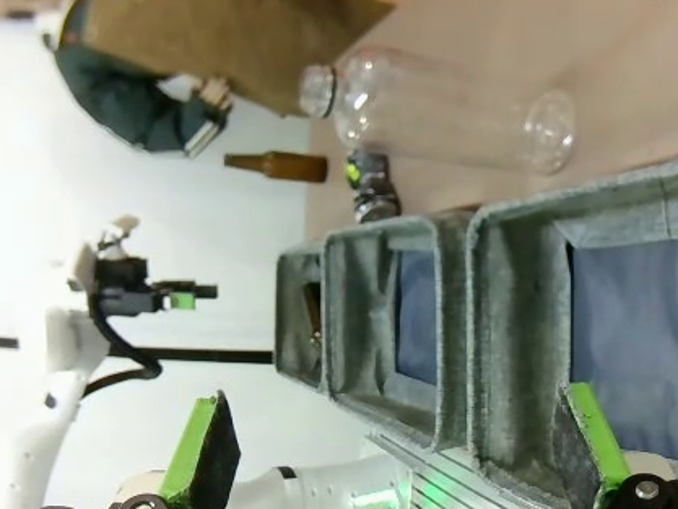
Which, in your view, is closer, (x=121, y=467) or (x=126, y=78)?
(x=126, y=78)

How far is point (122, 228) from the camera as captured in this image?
0.845m

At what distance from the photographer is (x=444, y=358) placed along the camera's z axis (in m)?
0.493

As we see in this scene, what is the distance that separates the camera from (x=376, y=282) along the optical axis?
0.776 metres

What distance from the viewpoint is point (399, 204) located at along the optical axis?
2.675ft

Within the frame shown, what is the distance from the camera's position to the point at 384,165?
2.811 feet

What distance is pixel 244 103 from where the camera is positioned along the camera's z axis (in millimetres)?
1523

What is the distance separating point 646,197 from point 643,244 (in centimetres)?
4.5

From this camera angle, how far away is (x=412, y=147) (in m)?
0.455

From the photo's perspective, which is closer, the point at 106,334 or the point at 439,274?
the point at 439,274

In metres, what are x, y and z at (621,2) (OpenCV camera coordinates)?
(0.229, -0.206, 0.416)

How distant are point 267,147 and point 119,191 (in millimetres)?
410

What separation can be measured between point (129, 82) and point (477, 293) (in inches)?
45.92

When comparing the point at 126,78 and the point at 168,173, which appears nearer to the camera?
the point at 126,78

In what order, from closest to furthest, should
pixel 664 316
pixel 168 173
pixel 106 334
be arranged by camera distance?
pixel 664 316
pixel 106 334
pixel 168 173

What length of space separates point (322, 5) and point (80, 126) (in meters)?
0.710

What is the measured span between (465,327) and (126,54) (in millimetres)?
1083

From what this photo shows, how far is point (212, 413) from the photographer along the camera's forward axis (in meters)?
0.130

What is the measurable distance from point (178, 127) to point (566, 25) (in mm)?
1120

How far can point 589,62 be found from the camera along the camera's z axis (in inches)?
18.04

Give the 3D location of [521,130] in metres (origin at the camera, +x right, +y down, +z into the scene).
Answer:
(0.153, -0.104, 0.478)

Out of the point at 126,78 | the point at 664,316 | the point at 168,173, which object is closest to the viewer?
the point at 664,316

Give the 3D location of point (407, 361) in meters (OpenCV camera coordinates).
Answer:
(0.084, 0.133, 0.725)
